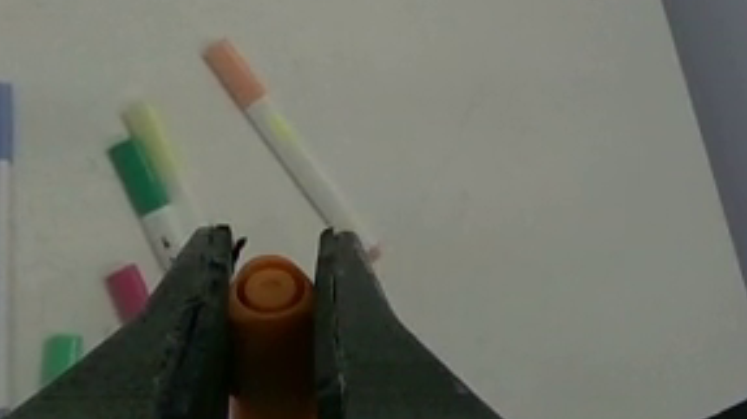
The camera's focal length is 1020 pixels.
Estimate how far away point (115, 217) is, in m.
0.397
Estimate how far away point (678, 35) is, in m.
0.770
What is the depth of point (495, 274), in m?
0.524
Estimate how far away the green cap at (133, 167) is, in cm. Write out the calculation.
Physical size ≈ 3.0 cm
Opposite edges: (121, 141), (154, 209)
Size in the image = √((154 - 121)² + (209 - 141)²) = 76 px
Distance = focal length · physical size / size in the image = 1020 · 3.0 / 76 = 40.3 cm
